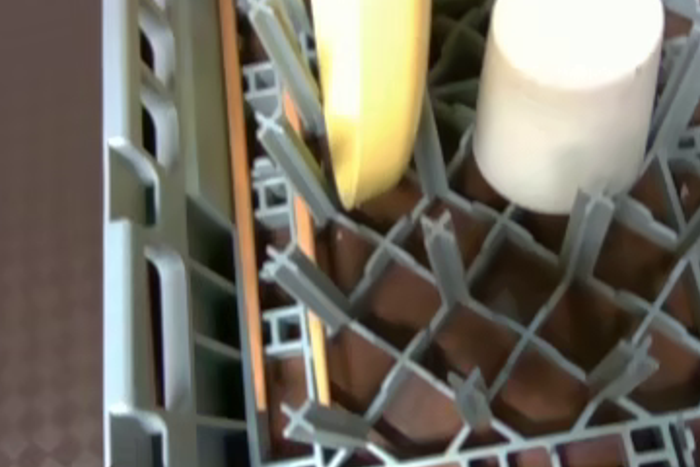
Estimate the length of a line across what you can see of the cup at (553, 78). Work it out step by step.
Physical size ≈ 6.2 cm
Edges: (483, 68), (655, 93)
Apparent size = √((655 - 483)² + (93 - 68)²) = 174 px
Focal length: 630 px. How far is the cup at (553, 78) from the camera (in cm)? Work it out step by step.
Depth = focal length · physical size / apparent size = 630 · 6.2 / 174 = 22.4 cm
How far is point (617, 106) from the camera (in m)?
0.218
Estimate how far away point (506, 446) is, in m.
0.265
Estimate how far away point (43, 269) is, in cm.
32.2
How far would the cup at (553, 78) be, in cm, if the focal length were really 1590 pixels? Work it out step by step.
Depth = focal length · physical size / apparent size = 1590 · 6.2 / 174 = 56.7 cm
